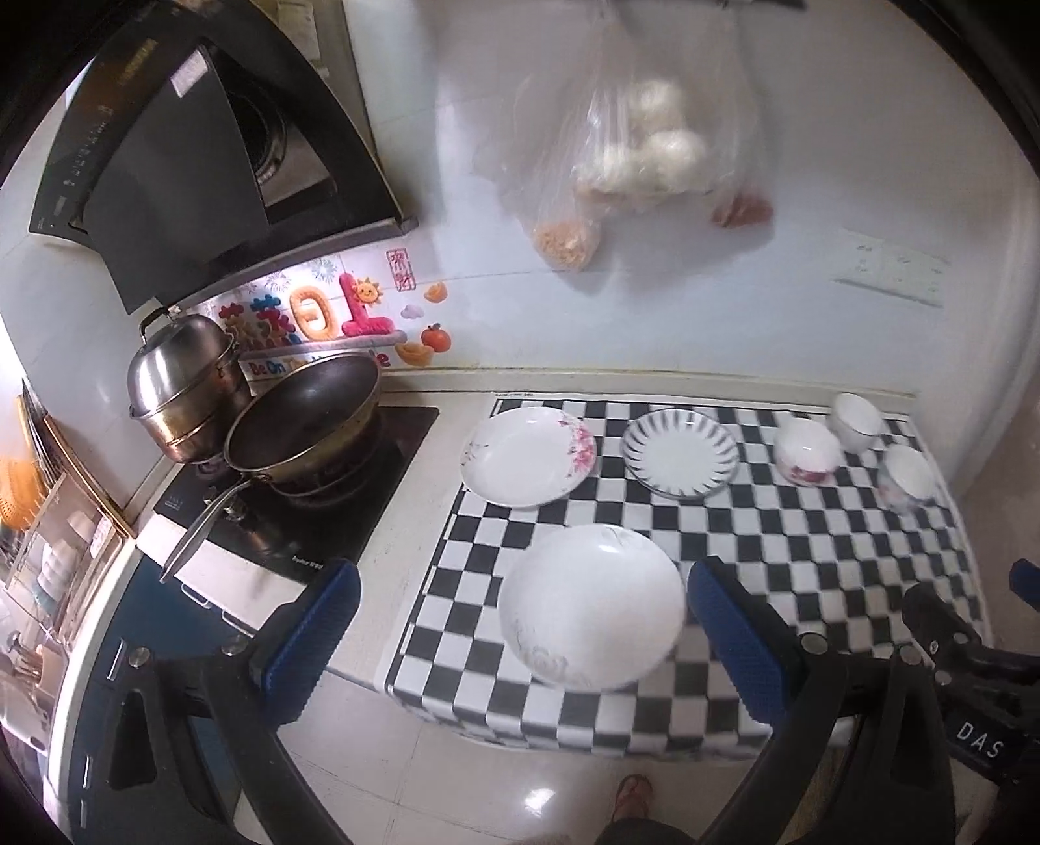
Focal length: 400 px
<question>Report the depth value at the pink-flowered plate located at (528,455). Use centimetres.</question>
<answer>approximately 66.9 cm</answer>
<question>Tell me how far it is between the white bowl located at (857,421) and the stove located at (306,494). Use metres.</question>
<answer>approximately 1.001 m</answer>
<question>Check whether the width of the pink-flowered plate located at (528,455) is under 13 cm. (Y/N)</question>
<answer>N</answer>
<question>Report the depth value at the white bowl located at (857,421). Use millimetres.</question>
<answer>approximately 556 mm</answer>
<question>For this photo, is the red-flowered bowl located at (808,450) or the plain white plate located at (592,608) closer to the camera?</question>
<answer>the plain white plate</answer>
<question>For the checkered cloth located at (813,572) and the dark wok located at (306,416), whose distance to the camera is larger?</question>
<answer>the dark wok</answer>
